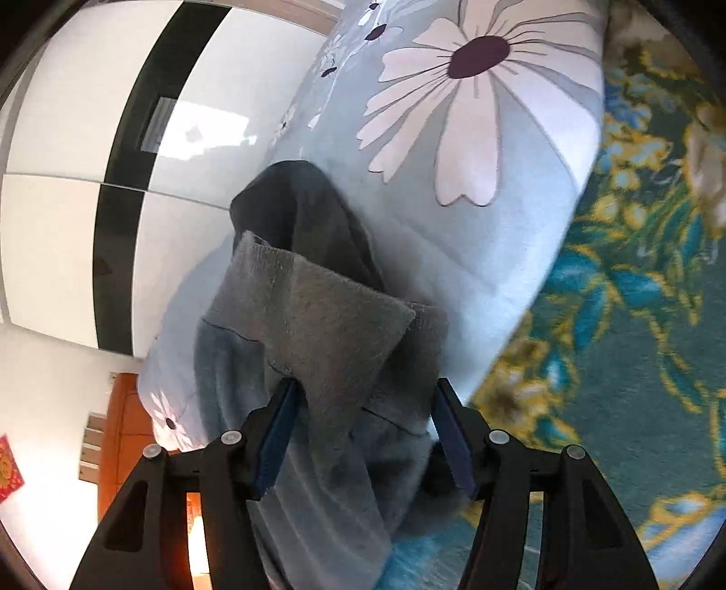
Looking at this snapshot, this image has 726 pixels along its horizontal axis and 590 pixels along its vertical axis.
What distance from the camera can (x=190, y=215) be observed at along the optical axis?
3.435 ft

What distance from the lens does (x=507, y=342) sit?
0.13 m

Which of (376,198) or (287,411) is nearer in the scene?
(287,411)

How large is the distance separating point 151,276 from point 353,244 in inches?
56.56

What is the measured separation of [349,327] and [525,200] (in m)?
0.09

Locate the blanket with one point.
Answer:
(635, 318)

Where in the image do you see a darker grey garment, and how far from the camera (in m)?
(300, 204), 0.224 m

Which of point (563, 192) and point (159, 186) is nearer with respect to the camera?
point (563, 192)

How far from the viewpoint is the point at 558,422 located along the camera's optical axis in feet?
0.33

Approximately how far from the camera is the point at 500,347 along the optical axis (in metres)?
0.12

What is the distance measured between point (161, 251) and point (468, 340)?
143.2 centimetres

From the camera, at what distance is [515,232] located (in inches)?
3.95

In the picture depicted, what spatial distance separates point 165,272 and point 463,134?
1.47 meters

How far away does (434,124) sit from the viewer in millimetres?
125

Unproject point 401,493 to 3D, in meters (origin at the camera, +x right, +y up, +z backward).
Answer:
(0.020, -0.093, -0.119)

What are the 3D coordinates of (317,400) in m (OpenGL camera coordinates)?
(-0.018, -0.037, -0.110)

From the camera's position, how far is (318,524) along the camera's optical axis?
109mm

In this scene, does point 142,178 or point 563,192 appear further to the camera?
point 142,178

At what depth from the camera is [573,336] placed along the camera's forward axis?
10.4 cm
